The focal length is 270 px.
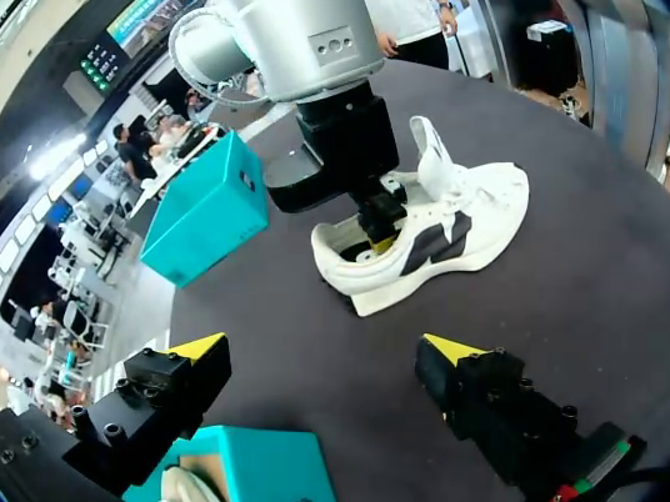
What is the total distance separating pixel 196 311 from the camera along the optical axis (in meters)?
0.506

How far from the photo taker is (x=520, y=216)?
0.261 m

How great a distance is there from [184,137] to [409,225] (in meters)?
2.639

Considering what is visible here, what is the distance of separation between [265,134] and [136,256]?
412.8 centimetres

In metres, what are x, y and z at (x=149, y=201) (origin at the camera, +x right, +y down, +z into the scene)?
(-1.405, -0.360, 1.623)

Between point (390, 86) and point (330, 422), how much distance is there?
2.727ft

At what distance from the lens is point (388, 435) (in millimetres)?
228

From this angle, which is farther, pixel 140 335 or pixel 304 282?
pixel 140 335

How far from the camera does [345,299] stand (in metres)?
0.358

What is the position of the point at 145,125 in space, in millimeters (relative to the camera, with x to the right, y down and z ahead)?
(-3855, -2527, 3917)

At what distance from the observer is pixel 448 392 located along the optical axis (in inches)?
2.93

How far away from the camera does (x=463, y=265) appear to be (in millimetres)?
283

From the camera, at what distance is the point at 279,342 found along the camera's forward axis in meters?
0.366

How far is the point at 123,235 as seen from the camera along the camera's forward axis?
421.1 cm

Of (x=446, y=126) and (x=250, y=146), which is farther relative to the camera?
(x=250, y=146)

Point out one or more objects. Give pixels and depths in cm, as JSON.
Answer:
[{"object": "shoe", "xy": [478, 214], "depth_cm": 25.9}]

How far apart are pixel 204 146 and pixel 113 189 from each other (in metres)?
4.587
